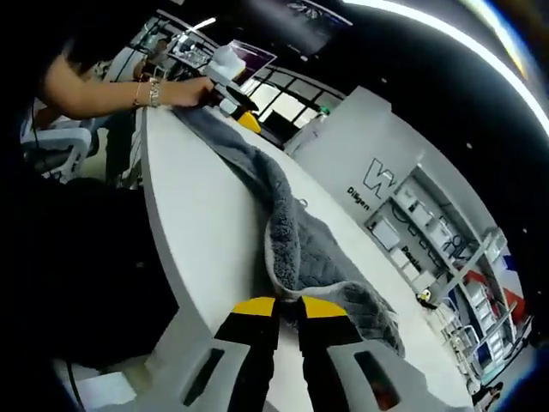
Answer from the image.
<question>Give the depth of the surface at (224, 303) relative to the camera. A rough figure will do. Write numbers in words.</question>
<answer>ten centimetres</answer>
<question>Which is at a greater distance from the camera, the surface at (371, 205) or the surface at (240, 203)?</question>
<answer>the surface at (371, 205)</answer>
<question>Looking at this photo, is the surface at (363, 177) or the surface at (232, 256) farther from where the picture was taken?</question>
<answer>the surface at (363, 177)</answer>
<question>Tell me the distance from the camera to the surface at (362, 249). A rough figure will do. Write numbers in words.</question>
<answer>fifty-eight centimetres</answer>
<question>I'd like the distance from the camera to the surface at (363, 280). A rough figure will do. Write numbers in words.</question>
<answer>thirty-one centimetres</answer>
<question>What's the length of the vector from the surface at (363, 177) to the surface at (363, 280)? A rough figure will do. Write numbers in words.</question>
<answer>two hundred seventy-two centimetres</answer>
